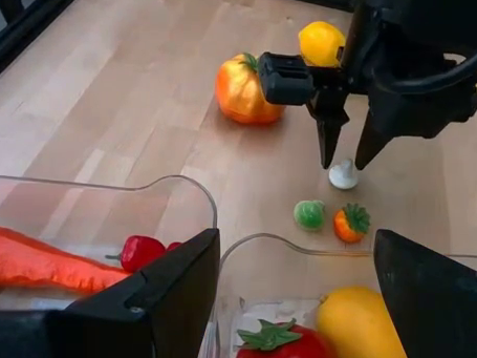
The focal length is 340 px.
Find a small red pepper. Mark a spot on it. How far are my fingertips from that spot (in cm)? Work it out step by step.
Where the fingertips would meet: at (301, 242), depth ≈ 11.0 cm
Small red pepper: at (145, 249), depth ≈ 26.7 cm
Forward = object depth − fingertip depth = 26.7 − 11.0 = 15.7 cm
Right of the fingertips ≈ -10.9 cm
Down from the fingertips ≈ 3.3 cm
Total distance = √(forward² + right² + down²) = √(15.7² + (-10.9)² + 3.3²) = 19.4 cm
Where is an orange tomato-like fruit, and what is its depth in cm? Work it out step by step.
Position in the image: (244, 106)
Edges: (224, 62), (262, 123)
Span in pixels = √((262 − 224)² + (123 − 62)²) = 72 px
True span ≈ 7.4 cm
Depth = focal length × true span ÷ span in pixels = 340 × 7.4 ÷ 72 = 34.9 cm
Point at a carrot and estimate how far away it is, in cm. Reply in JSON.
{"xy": [0, 257], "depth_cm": 24.3}
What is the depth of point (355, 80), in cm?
25.1
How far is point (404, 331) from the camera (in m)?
0.087
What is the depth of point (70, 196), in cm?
31.2
